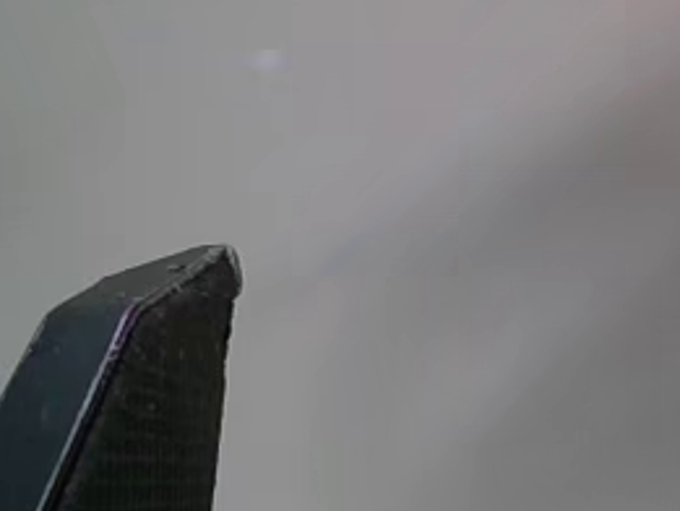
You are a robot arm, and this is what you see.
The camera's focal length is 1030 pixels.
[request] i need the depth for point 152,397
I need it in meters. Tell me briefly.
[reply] Depth: 0.078 meters.
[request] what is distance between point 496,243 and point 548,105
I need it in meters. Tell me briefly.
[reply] 0.033 meters or so.
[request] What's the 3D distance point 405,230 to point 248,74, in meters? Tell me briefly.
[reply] Looks like 0.055 meters.
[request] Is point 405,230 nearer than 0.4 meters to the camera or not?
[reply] yes
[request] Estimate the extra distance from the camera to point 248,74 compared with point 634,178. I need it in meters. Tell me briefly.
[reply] 0.036 meters, approximately.
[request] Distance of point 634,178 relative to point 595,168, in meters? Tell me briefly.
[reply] Somewhere around 0.008 meters.
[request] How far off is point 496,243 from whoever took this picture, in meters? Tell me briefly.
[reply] 0.182 meters from the camera.
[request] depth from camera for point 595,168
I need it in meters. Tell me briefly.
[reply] Roughly 0.186 meters.
